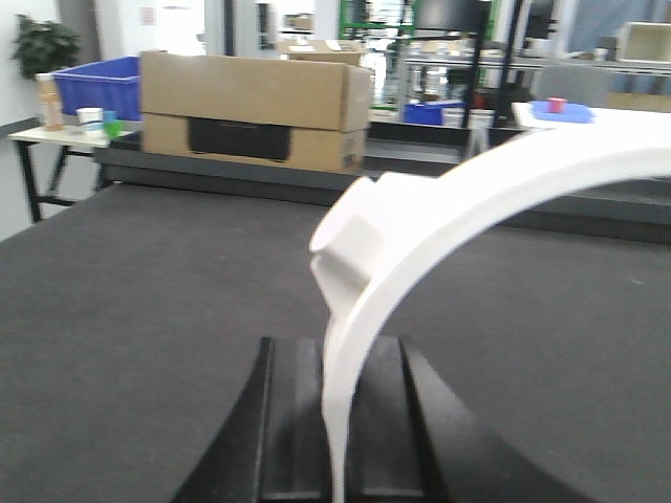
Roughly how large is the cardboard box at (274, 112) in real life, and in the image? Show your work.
Actual span ≈ 50.0 cm
Edges: (141, 104), (367, 119)
Apparent span = sqrt((367 - 141)^2 + (119 - 104)^2) = 226 px
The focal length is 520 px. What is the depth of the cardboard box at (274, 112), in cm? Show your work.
Distance from the camera = focal length * actual span / apparent span = 520 * 50.0 / 226 = 115.0 cm
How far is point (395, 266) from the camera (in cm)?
8.5
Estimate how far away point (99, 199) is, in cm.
109.8
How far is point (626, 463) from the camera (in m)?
0.503
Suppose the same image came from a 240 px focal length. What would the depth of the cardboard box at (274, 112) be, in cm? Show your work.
Distance from the camera = focal length * actual span / apparent span = 240 * 50.0 / 226 = 53.1 cm
